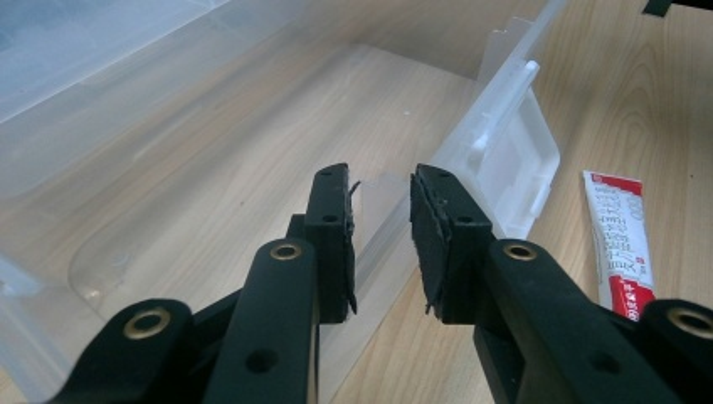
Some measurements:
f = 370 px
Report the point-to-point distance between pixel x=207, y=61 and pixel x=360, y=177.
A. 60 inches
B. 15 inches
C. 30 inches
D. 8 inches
D.

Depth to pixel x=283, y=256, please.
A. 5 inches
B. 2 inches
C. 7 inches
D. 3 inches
D.

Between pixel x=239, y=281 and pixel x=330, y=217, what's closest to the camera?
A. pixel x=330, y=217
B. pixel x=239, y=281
A.

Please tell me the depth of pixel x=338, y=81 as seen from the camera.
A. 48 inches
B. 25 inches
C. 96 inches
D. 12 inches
D.

